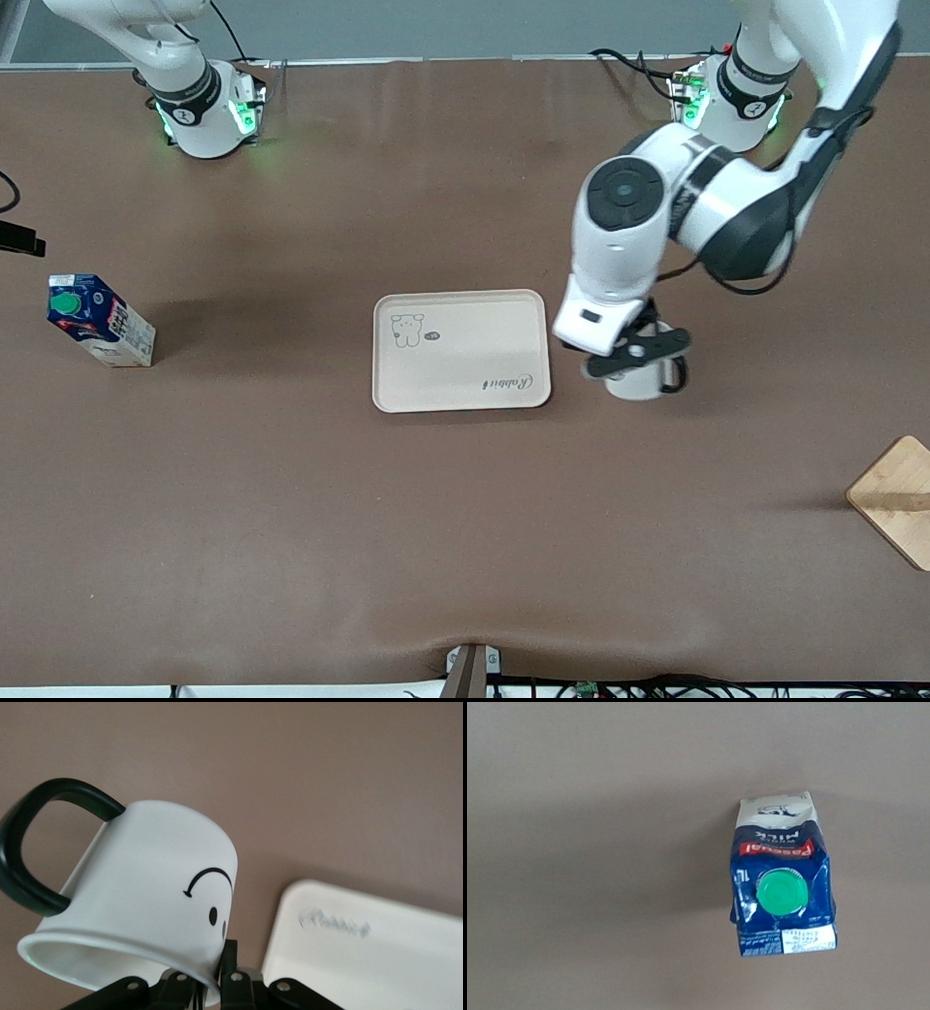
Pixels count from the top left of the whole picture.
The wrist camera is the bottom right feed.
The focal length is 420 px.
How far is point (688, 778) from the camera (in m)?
0.453
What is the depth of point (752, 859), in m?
0.299
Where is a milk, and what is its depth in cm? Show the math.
Location: (783, 889)
Opposite edges: (732, 880), (830, 869)
Span in the image = √((830 - 732)² + (880 - 869)²) = 99 px
Real span ≈ 6.9 cm
Distance = focal length × real span / span in the image = 420 × 6.9 / 99 = 29.3 cm
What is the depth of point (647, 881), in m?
0.506
